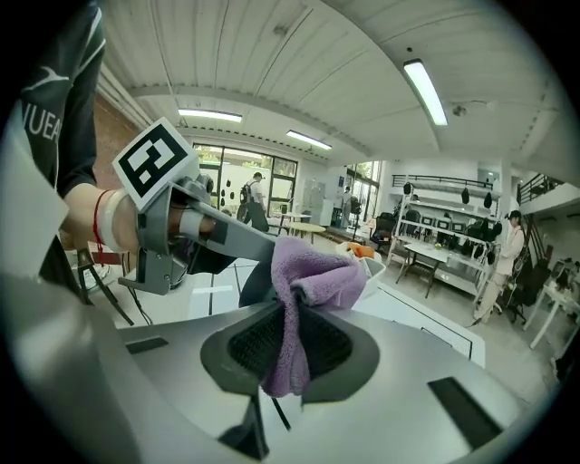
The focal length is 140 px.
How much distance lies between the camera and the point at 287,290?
10.4cm

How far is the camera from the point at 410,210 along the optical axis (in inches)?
94.78

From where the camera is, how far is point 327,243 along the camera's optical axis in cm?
384.5

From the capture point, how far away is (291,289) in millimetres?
104

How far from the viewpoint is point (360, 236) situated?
3.963m

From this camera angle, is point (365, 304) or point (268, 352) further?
point (365, 304)

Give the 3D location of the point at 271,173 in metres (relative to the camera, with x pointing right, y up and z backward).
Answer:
(-0.744, 2.071, -4.512)

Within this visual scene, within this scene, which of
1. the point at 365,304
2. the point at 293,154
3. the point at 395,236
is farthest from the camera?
the point at 293,154

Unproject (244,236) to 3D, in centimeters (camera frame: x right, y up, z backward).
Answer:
(-4.6, -0.4, -12.6)

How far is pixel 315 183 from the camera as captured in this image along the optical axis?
181.77 inches

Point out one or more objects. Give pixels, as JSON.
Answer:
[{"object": "purple cloth", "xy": [304, 291]}]

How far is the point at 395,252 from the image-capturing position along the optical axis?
2294mm

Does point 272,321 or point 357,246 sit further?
point 357,246

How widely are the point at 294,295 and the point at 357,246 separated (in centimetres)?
278.4

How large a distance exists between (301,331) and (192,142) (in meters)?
4.989

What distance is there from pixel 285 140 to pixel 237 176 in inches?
74.22

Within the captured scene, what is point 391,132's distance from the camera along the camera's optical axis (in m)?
2.205

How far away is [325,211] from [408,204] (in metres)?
2.925
